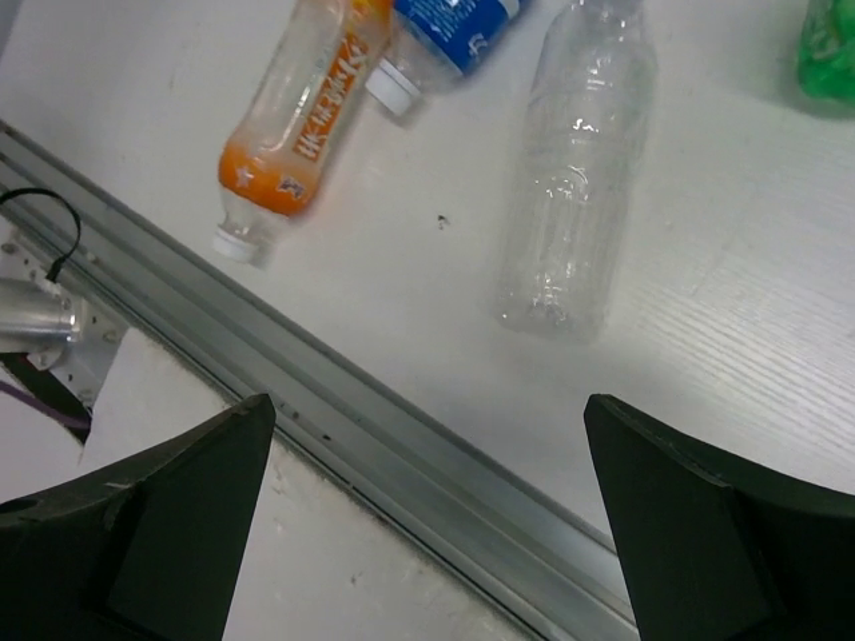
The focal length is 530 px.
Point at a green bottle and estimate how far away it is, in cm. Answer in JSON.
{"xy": [826, 50], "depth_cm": 23.1}
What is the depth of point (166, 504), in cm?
9.1
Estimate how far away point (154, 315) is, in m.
0.452
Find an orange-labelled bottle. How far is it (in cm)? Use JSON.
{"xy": [334, 40], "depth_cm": 32.8}
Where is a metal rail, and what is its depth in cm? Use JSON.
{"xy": [548, 568], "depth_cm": 30.9}
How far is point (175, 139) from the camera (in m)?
0.452
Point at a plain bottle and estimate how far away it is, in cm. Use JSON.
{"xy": [595, 80], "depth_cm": 31.4}
